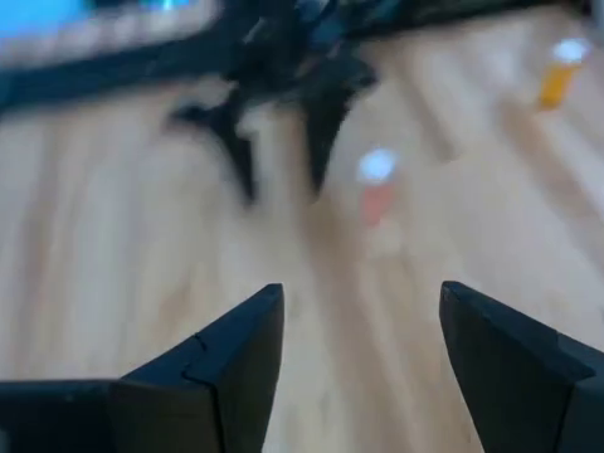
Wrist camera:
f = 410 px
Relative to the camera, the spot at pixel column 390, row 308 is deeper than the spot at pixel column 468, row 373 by 224 mm.
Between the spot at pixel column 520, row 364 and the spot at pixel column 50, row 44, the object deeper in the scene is the spot at pixel column 50, row 44.
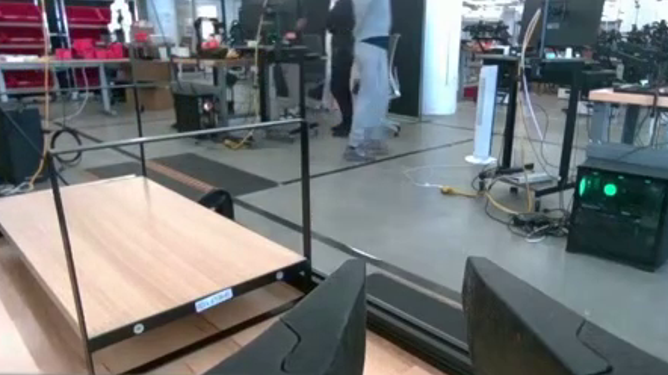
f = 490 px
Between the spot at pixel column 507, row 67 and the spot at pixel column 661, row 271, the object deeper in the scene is the spot at pixel column 507, row 67.
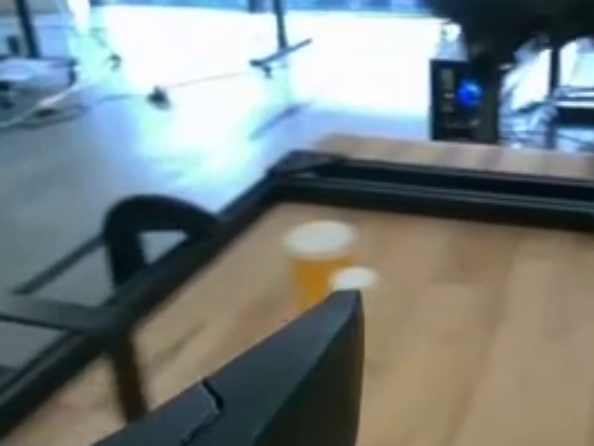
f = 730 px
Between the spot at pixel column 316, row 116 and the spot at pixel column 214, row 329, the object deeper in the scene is the spot at pixel column 316, row 116.
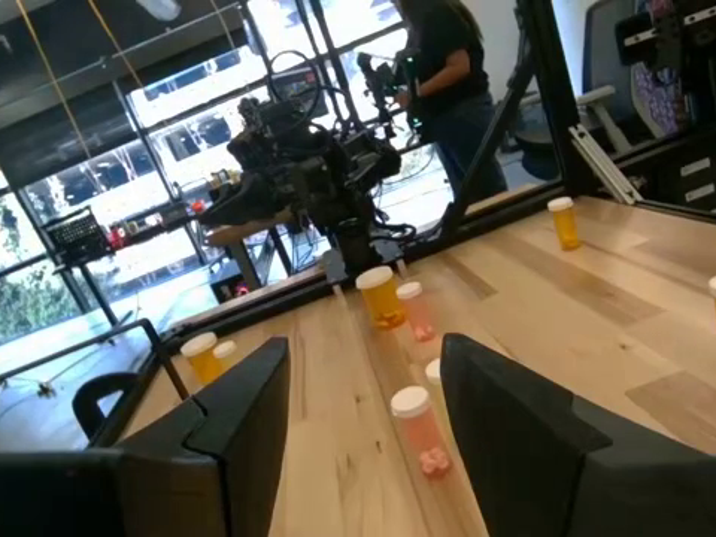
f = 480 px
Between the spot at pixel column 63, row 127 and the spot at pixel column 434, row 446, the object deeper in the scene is the spot at pixel column 63, row 127.
